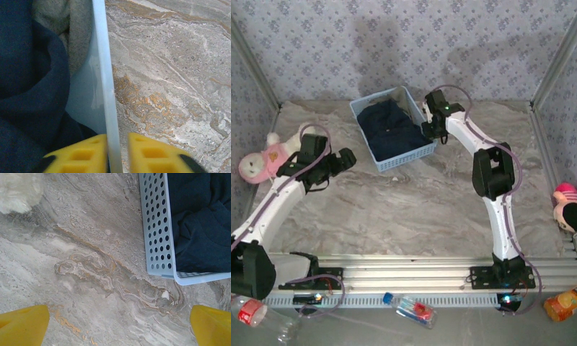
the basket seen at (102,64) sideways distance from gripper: 0.8 cm left
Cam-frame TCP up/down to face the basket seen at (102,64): Up
